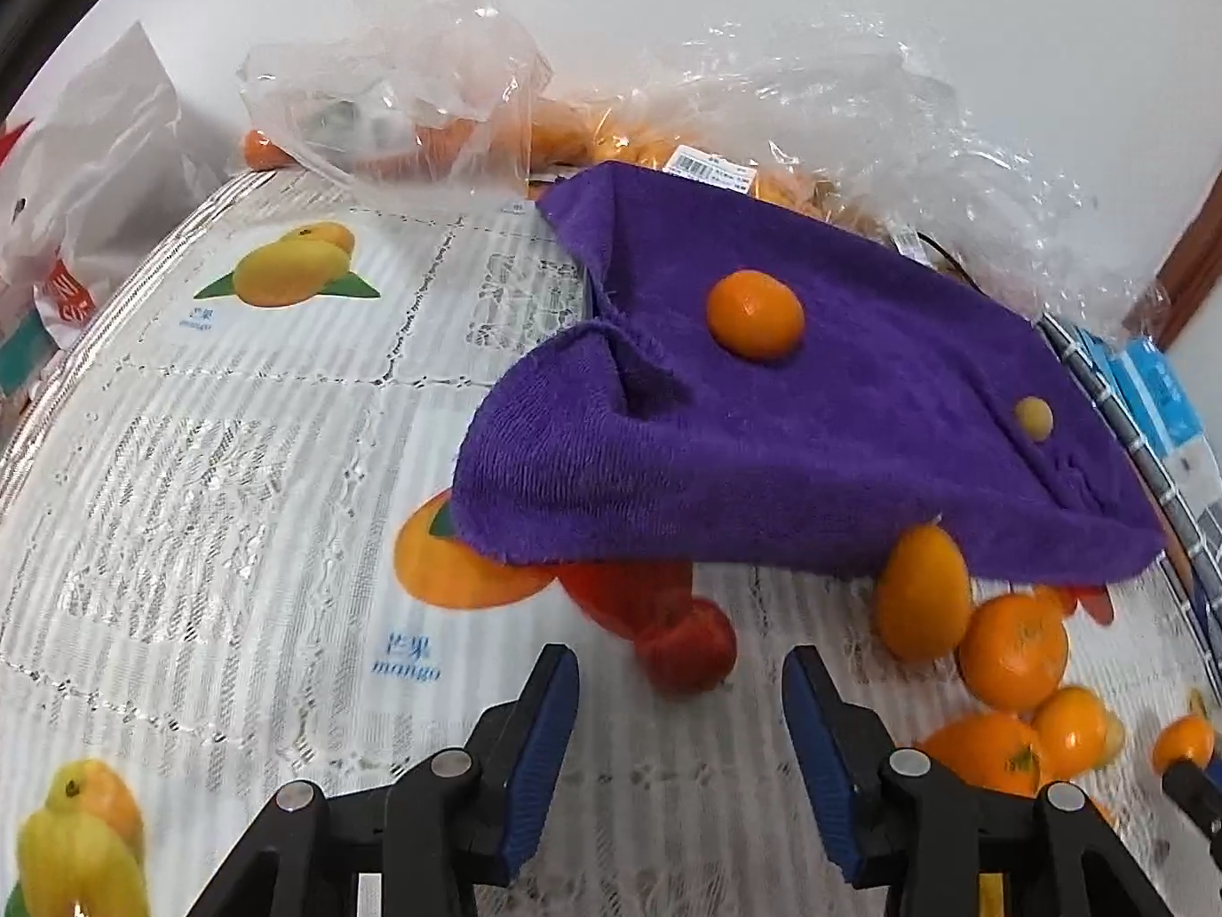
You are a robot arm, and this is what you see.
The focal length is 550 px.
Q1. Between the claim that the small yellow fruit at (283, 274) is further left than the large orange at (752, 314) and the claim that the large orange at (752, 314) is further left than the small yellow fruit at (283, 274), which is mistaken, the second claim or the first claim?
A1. the second claim

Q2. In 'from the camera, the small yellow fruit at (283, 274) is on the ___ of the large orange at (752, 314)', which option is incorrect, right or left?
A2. right

